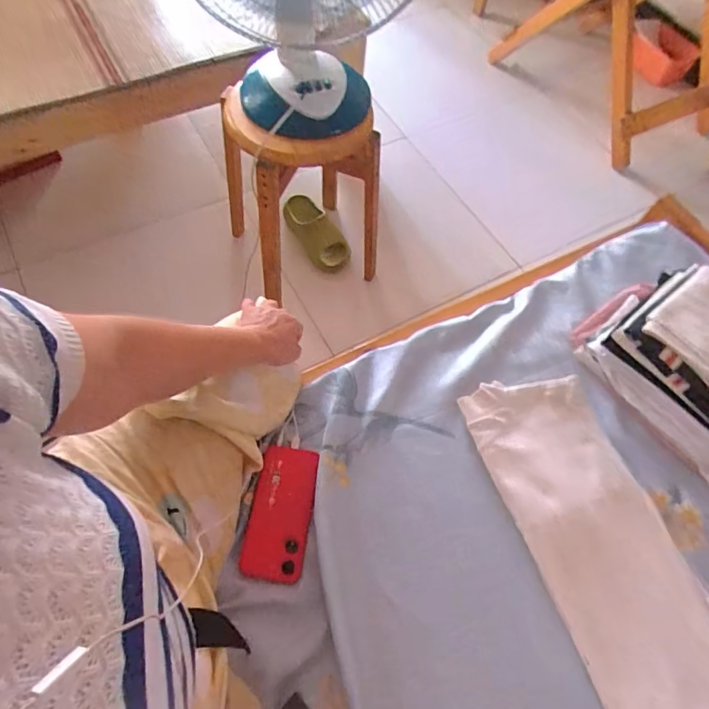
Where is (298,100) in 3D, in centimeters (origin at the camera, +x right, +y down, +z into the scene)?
(-10.6, -48.1, 89.3)

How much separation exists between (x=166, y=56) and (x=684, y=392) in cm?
124.8

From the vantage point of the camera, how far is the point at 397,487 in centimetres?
66.2

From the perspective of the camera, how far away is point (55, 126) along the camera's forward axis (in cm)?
100.9

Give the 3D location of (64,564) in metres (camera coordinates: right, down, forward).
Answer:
(-0.154, 0.112, 0.251)

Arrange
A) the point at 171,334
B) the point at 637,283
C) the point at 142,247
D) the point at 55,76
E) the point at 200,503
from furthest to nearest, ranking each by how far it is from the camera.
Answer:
the point at 142,247 → the point at 55,76 → the point at 637,283 → the point at 200,503 → the point at 171,334

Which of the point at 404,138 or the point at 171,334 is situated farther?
the point at 404,138

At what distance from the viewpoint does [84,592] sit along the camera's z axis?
0.844ft

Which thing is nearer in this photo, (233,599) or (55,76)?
(233,599)

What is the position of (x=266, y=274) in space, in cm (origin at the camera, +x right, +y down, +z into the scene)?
(-21.6, -19.7, 115.7)

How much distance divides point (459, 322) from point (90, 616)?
2.137 ft

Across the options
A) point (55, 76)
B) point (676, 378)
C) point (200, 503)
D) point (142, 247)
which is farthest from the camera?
point (142, 247)

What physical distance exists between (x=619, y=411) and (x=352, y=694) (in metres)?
0.551

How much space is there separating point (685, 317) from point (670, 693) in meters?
0.474

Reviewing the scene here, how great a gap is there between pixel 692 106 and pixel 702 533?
156.8cm

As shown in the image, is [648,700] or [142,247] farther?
[142,247]

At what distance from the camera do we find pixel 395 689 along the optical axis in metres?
0.561

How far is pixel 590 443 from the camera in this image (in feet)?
2.244

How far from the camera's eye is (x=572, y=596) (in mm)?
610

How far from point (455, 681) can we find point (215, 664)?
1.027 feet

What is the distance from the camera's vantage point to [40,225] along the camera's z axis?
4.141 feet

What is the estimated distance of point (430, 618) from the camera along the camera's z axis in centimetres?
60.7

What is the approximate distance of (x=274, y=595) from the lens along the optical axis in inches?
23.02
